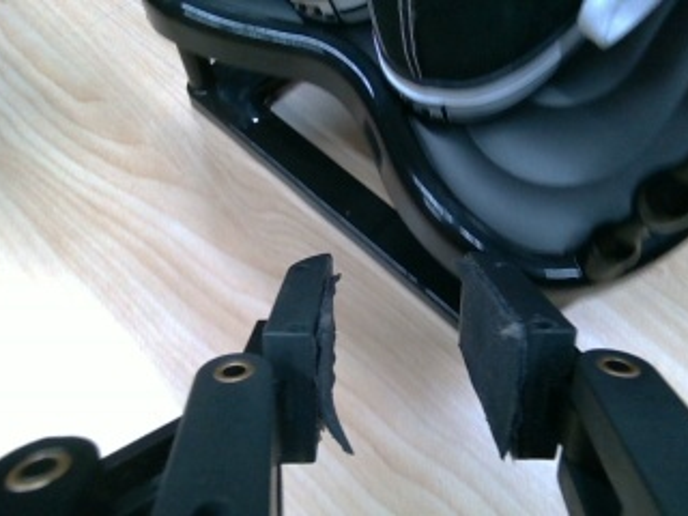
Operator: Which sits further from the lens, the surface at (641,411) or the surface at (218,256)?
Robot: The surface at (218,256).
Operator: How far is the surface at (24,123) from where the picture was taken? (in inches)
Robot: Roughly 12.5 inches.
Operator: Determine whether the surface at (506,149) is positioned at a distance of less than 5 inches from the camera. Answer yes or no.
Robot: No.
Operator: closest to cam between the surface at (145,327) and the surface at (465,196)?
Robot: The surface at (465,196).
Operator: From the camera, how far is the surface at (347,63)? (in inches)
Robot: Roughly 7.7 inches.
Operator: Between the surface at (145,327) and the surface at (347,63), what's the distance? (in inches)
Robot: Roughly 6.9 inches.
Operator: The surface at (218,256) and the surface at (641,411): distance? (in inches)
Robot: Roughly 9.7 inches.
